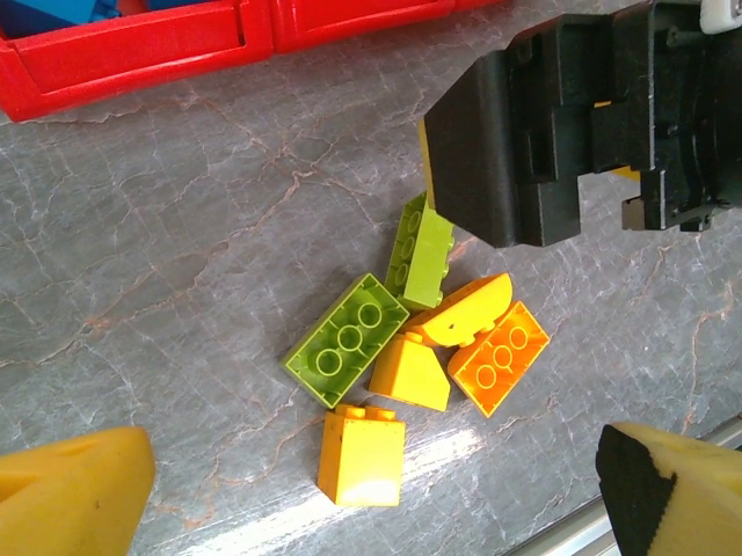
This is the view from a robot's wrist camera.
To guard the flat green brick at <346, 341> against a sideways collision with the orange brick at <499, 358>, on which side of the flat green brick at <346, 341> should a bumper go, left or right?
Right.
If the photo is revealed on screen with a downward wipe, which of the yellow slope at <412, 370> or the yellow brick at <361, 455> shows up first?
The yellow slope.
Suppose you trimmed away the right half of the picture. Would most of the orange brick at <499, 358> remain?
No.
